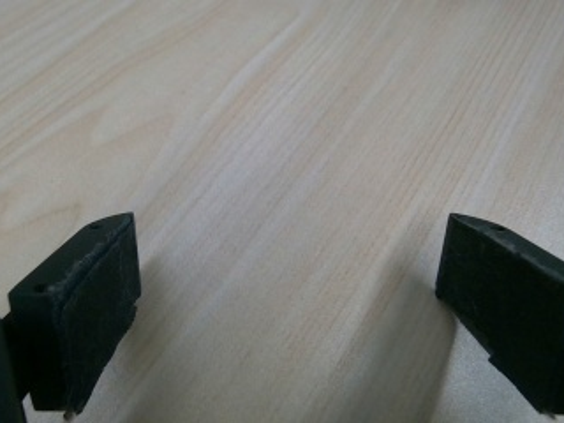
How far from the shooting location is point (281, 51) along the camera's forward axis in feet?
0.482

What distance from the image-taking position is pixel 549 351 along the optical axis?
0.067m

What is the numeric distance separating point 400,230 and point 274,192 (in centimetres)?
4.0

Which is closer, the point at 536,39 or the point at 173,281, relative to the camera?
the point at 173,281

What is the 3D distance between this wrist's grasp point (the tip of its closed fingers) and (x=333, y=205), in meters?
0.018

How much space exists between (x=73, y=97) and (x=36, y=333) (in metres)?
0.102

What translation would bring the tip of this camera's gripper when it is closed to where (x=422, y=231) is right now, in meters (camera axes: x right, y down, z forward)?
(0.040, -0.001, 0.003)

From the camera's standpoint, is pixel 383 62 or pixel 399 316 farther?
pixel 383 62

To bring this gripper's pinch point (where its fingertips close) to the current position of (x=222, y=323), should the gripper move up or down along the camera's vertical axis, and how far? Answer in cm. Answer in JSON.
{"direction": "down", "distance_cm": 2.2}

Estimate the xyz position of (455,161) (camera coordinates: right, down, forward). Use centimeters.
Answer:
(5.7, -1.6, 12.9)

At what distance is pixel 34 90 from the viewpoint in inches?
5.17

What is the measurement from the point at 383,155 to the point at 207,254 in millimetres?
65

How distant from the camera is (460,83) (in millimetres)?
145

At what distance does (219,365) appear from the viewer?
0.316 feet

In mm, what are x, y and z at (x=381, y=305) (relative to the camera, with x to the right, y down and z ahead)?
(27, 26, 106)

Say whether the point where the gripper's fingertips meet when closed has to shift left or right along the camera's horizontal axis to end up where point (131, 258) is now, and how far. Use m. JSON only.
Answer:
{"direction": "left", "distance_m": 0.036}

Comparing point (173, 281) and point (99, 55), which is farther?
point (99, 55)

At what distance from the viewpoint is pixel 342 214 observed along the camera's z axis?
118 millimetres

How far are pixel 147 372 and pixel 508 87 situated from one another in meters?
0.154

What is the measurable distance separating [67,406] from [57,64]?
12.7 centimetres

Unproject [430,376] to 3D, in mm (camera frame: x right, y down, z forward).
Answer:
(38, 42, 99)

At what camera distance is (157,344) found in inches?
3.83

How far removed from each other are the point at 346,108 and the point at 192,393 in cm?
10.2

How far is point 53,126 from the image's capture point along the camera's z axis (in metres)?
0.125

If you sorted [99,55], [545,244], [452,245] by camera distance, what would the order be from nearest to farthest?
[452,245], [545,244], [99,55]

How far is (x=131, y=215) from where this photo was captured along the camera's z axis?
0.277 feet

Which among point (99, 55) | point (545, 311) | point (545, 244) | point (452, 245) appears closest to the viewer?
point (545, 311)
